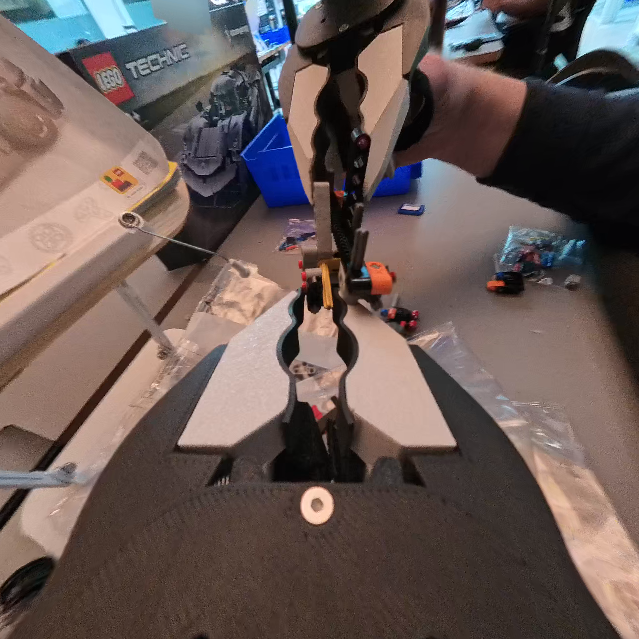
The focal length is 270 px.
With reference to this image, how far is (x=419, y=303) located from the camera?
0.305 metres

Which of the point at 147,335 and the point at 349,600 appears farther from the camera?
the point at 147,335

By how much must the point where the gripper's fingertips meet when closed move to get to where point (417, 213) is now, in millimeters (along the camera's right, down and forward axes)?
(148, -146, 256)

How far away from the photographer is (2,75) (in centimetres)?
16.7

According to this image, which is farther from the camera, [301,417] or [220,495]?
[301,417]

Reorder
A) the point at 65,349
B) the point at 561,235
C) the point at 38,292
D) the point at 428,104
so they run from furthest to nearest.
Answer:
the point at 65,349, the point at 561,235, the point at 428,104, the point at 38,292

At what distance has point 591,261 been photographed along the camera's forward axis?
28.7 cm

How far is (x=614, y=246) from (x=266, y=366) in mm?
374

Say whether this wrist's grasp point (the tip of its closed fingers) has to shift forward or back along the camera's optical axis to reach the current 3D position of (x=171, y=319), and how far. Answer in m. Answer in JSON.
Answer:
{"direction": "forward", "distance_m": 0.228}

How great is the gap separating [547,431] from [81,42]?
6.550 metres

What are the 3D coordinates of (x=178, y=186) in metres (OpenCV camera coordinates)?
(-0.116, -0.110, 0.222)

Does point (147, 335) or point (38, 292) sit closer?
point (38, 292)

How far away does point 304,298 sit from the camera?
135mm

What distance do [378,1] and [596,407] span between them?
31.3 cm

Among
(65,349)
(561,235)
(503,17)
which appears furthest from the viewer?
(503,17)

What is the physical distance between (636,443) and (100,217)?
394mm

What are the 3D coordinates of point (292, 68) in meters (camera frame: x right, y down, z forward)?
(-0.018, -0.167, 0.178)

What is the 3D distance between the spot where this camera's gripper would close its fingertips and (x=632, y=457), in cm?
24.2

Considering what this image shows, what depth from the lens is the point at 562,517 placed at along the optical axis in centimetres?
16.8

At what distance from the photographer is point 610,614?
140 millimetres

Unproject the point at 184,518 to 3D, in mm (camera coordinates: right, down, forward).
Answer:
(-24, 35, 47)

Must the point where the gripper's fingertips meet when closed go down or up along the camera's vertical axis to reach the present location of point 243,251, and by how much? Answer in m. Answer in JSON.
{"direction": "up", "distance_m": 0.100}

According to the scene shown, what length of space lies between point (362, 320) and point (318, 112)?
0.135 m

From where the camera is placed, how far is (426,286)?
0.318 m

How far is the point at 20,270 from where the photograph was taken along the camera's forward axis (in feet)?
0.475

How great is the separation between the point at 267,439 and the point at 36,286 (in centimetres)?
16.1

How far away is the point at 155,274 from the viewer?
1.527 ft
